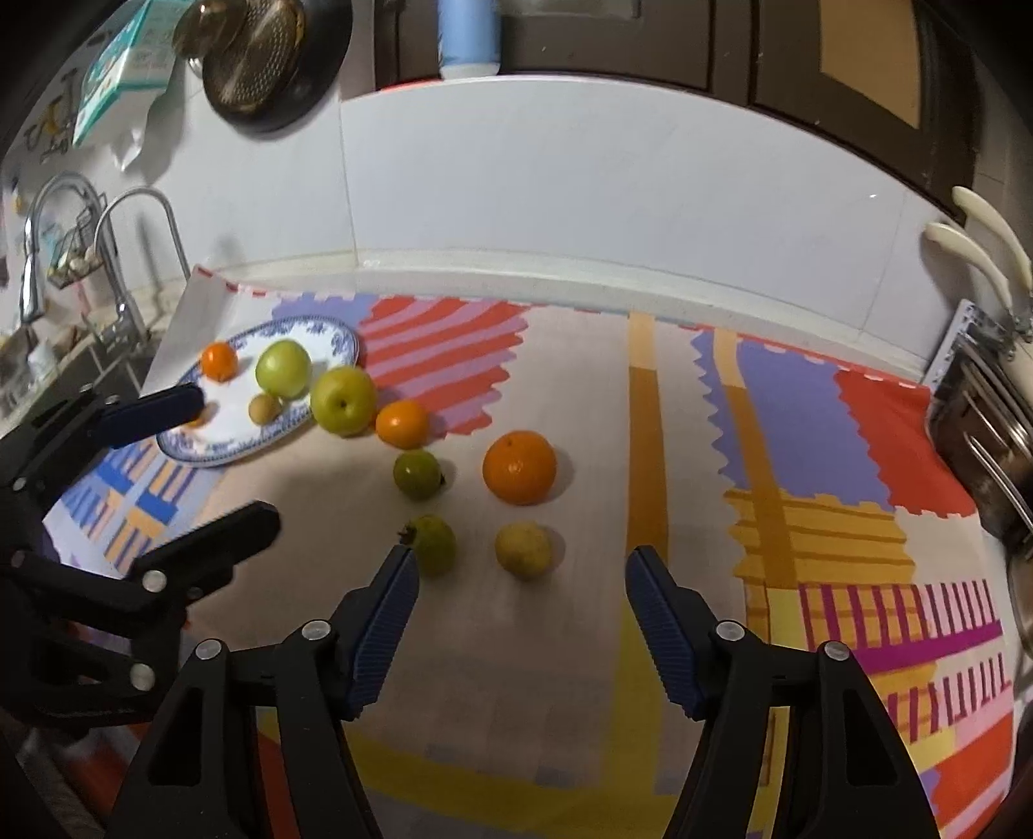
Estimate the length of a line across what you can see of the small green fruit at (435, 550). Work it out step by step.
Actual size ~ 3.0 cm
Opposite edges: (415, 519), (449, 570)
Size in the image = sqrt((449 - 415)**2 + (570 - 519)**2) = 61 px
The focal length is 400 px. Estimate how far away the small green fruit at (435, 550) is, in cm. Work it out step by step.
Distance = focal length * actual size / size in the image = 400 * 3.0 / 61 = 19.7 cm
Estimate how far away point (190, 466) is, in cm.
23.7
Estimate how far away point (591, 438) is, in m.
0.267
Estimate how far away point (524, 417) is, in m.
0.280
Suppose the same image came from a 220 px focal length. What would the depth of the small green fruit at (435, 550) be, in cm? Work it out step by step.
Distance = focal length * actual size / size in the image = 220 * 3.0 / 61 = 10.8 cm
